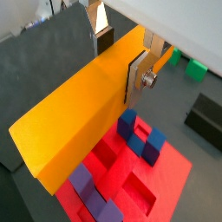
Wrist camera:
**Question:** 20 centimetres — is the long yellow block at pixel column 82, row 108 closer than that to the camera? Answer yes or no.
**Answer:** yes

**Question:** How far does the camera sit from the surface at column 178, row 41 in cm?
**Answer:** 6.0

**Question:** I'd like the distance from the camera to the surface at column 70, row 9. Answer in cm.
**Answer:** 41.3

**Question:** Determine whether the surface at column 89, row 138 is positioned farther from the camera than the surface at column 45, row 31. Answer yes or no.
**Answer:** no

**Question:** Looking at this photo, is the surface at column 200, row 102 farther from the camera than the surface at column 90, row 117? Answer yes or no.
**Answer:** yes

